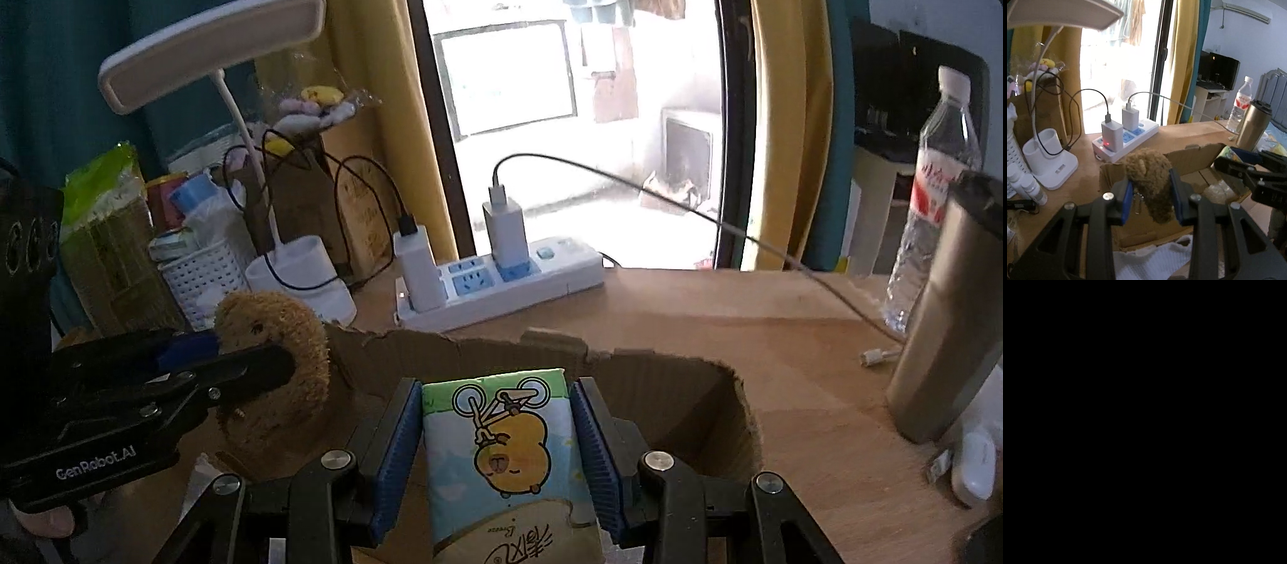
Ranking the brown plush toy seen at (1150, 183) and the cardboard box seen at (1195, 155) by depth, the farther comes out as the cardboard box.
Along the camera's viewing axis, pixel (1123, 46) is 122 centimetres out.
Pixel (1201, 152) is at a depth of 25 centimetres.
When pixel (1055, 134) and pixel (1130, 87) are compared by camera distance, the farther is pixel (1130, 87).
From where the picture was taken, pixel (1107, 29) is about 105 centimetres away.
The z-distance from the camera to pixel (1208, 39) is 142 centimetres.
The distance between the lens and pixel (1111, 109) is 195 centimetres.
